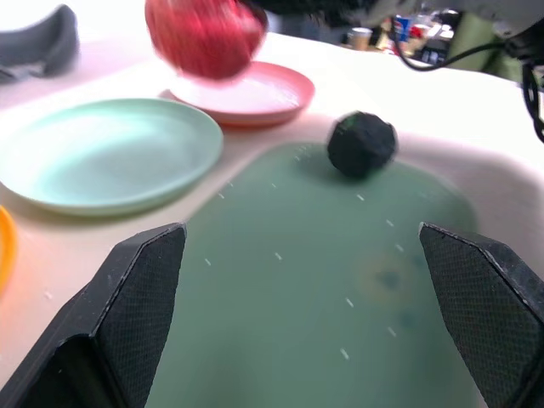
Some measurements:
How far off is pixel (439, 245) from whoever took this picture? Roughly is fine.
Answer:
4 inches.
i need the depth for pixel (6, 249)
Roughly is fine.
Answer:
8 inches.
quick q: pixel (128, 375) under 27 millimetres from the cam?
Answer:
No.
